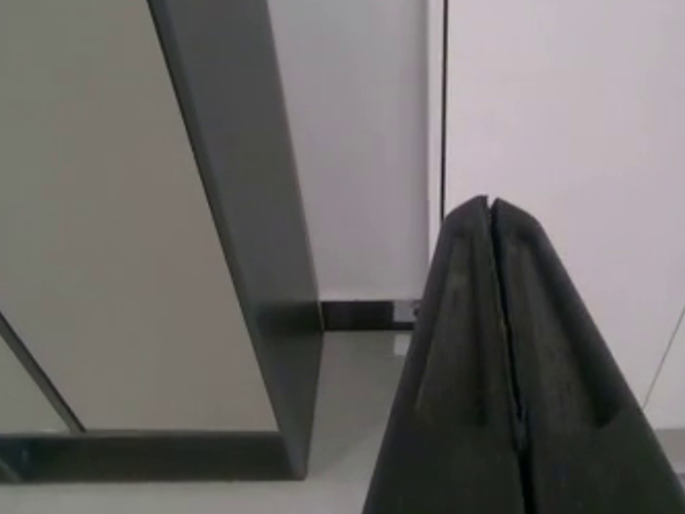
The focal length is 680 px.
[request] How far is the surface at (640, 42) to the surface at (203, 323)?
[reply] 46.6cm
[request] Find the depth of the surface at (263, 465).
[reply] 90.3cm
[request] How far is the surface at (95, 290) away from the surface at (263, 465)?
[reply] 37.1cm
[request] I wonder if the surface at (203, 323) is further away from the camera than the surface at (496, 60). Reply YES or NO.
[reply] YES
